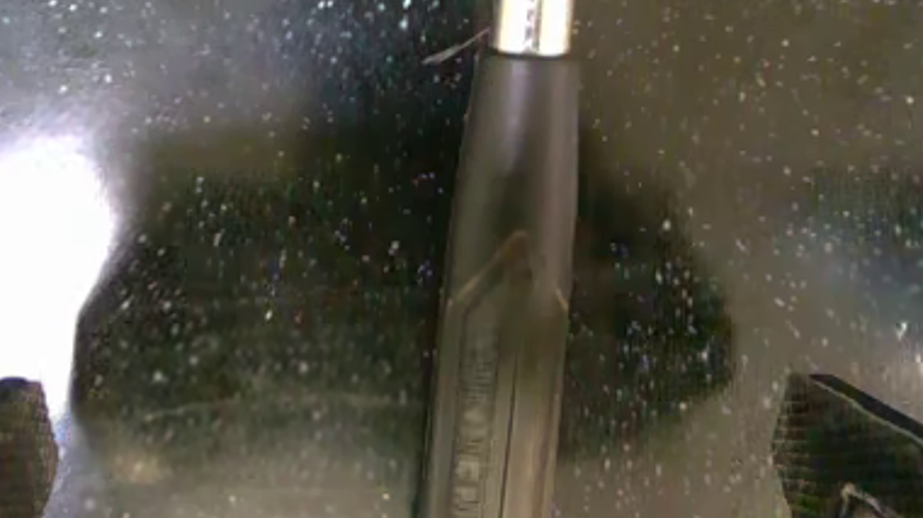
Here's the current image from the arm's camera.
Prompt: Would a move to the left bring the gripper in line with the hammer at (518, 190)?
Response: No

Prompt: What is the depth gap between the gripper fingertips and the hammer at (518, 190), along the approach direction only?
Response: 1.3 cm

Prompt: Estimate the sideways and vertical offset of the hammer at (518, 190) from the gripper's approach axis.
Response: Right 1.2 cm, up 2.2 cm

